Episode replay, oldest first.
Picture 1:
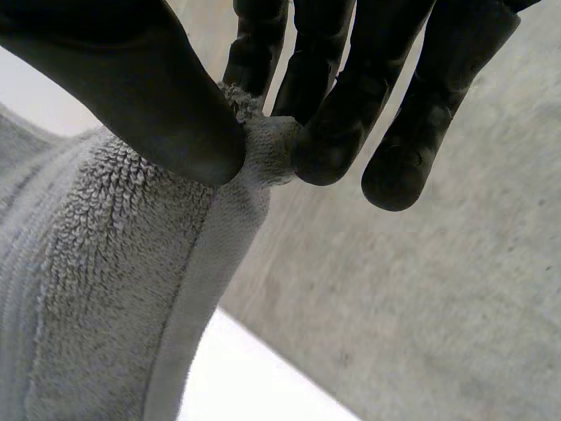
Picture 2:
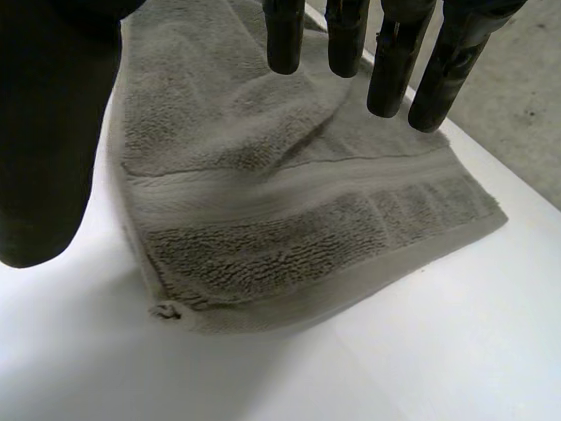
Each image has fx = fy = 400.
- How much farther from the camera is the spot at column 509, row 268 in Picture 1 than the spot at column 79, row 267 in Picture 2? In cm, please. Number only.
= 42.2
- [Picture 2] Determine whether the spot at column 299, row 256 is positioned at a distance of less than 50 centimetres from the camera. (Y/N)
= Y.
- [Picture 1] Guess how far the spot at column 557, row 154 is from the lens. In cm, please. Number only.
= 55.2
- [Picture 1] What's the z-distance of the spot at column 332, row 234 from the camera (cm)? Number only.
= 70.3
